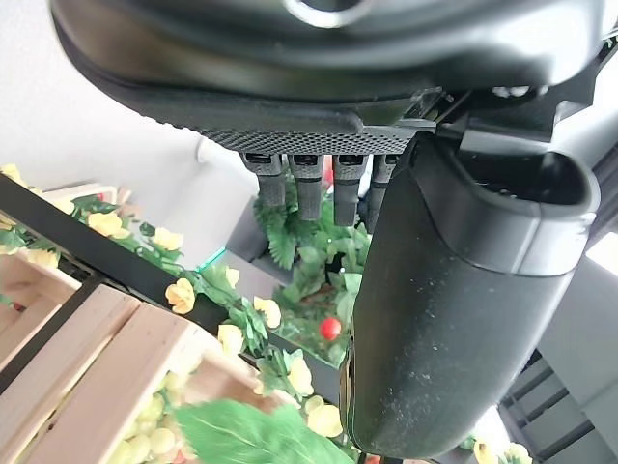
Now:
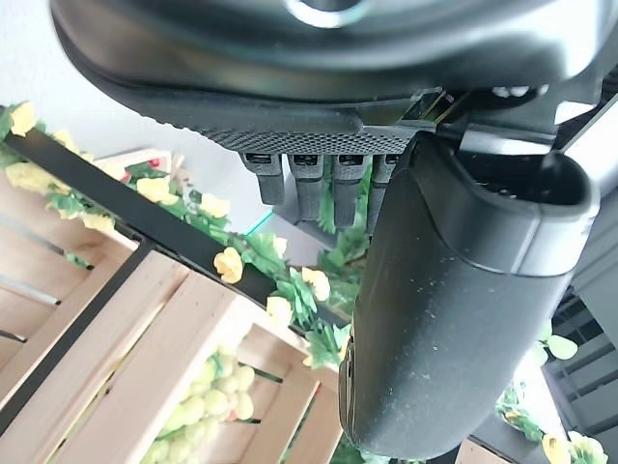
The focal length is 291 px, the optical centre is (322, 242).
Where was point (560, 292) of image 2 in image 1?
on the gripper
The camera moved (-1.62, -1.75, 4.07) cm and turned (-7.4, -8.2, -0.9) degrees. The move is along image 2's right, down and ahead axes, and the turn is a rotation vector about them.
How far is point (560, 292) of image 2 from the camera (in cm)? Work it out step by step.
Match in image 1: it moves with the camera, so can't triangulate
Estimated depth ≈ 5.4 cm
